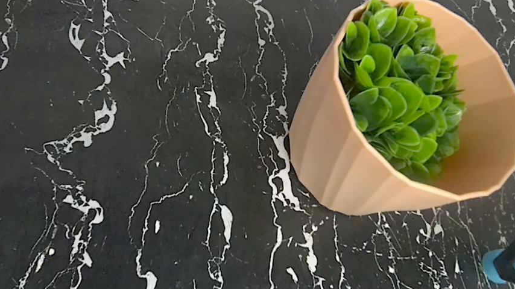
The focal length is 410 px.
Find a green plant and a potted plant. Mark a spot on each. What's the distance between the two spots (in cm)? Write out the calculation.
Green plant: at (397, 72), depth ~ 24.1 cm
Potted plant: at (369, 168), depth ~ 23.5 cm
Gap in the image plane ~ 5.6 cm
Depth gap = 24.1 - 23.5 = 0.6 cm
Straight-line distance = sqrt(gap in the image plane**2 + depth gap**2) = sqrt(5.6**2 + 0.6**2) = 5.6 cm
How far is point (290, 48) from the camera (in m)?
0.390
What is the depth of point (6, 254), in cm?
27.0
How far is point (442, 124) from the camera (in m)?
0.259
